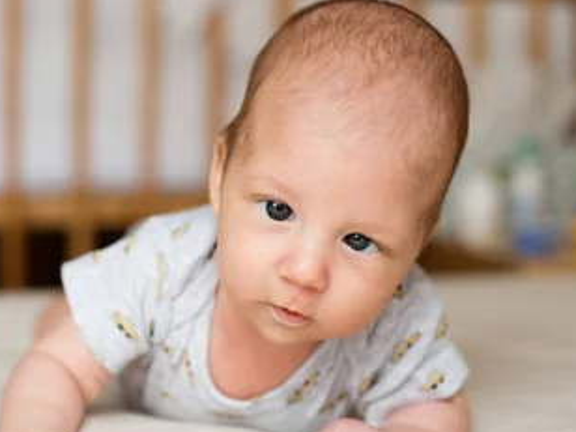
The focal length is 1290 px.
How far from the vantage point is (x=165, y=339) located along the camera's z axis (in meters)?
0.84

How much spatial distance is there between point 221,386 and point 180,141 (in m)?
1.55

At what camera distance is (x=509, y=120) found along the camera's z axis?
8.05ft

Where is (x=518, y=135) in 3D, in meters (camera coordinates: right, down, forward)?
(0.44, -0.15, 2.47)

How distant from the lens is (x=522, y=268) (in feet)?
6.63

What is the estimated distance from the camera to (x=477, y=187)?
2.31m

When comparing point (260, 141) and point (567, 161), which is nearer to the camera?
point (260, 141)

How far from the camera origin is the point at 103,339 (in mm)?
819

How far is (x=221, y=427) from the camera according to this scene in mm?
829

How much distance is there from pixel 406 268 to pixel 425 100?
0.31 ft

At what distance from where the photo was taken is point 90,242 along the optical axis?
2.41 metres

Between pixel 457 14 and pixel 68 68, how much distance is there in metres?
0.81

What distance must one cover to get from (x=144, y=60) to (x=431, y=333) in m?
1.54

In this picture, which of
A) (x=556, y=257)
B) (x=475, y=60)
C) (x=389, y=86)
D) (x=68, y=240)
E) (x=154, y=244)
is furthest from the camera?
(x=68, y=240)

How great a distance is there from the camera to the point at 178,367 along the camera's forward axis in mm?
844

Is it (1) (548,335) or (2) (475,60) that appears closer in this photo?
(1) (548,335)

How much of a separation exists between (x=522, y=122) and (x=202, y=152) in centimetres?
61

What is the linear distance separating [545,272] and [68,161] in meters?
0.87

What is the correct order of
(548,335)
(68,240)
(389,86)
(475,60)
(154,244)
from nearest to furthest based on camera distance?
(389,86) → (154,244) → (548,335) → (475,60) → (68,240)

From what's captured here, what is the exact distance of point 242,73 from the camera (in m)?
2.44

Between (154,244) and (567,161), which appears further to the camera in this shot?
(567,161)

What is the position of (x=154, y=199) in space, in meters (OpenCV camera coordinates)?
(-0.24, -0.03, 2.33)

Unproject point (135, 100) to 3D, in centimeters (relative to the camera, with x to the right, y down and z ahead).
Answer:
(-28, -21, 234)
